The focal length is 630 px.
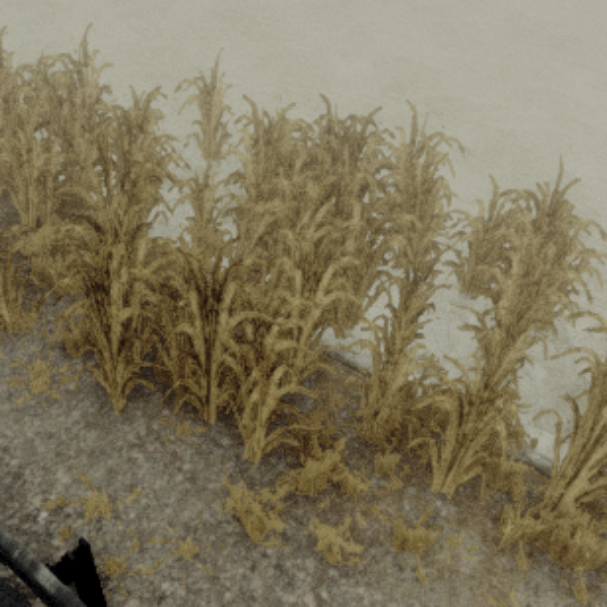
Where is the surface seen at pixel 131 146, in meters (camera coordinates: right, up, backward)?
(-2.13, 1.94, -7.58)

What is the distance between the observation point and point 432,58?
1462cm

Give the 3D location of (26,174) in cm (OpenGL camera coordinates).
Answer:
(-323, 151, -714)

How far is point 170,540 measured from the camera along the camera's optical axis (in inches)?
190

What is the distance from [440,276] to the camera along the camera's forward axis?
8.32 m

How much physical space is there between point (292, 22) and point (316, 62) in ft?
8.78

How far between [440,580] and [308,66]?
1146 centimetres

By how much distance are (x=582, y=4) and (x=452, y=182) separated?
12.7 metres

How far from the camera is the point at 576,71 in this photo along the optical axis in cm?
1466

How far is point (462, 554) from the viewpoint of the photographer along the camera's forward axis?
4.97 metres

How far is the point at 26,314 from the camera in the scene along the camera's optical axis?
21.1 ft

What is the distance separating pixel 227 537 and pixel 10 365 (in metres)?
2.69

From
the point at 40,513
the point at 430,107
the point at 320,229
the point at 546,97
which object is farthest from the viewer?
the point at 546,97

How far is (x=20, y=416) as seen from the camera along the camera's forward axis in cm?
552

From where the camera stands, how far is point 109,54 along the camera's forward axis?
13.2 metres

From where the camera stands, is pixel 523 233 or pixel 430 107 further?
pixel 430 107

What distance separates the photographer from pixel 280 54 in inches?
553

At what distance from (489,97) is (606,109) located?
2.38 m

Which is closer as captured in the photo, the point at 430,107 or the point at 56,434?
the point at 56,434

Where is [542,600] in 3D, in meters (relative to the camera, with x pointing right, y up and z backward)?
(1.74, -2.15, -4.78)

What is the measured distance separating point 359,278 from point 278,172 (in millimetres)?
1993

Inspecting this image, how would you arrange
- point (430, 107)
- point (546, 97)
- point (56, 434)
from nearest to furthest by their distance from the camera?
point (56, 434), point (430, 107), point (546, 97)

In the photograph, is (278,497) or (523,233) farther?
(523,233)
